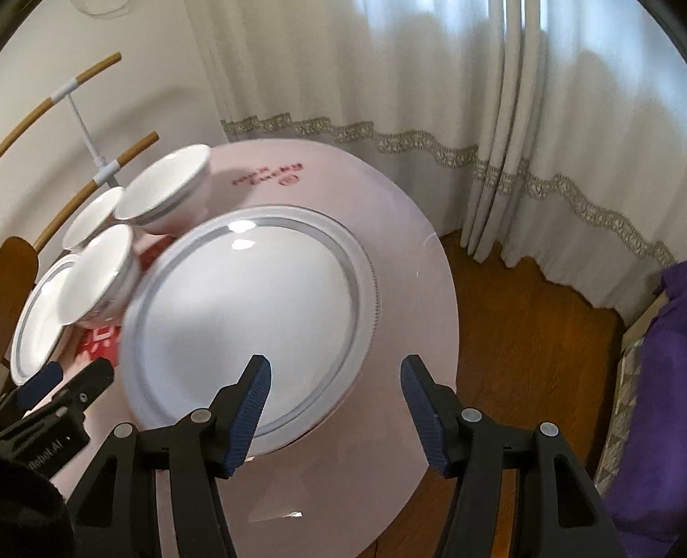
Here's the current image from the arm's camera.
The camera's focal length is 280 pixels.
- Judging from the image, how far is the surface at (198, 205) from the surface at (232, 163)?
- 153 mm
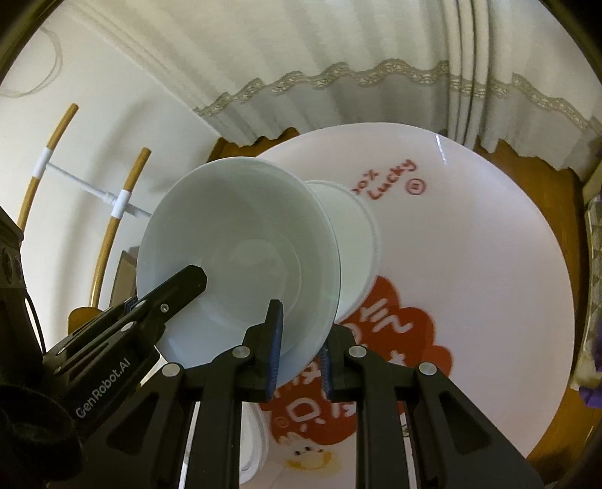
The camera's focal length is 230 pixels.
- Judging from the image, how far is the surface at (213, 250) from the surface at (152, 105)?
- 1596 mm
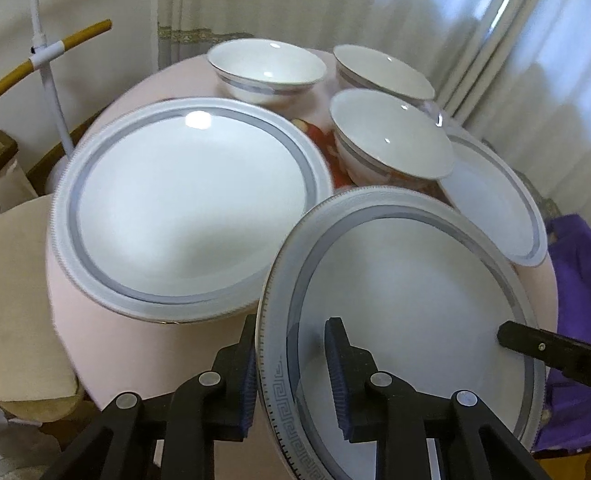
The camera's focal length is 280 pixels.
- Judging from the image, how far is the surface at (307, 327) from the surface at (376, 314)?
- 43 mm
